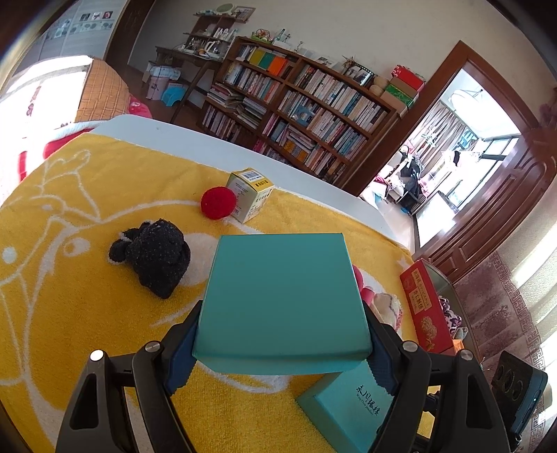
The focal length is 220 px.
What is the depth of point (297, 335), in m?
0.088
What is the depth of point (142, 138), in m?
0.301
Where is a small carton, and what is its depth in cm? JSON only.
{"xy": [250, 187], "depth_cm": 24.3}
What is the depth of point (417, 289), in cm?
33.7
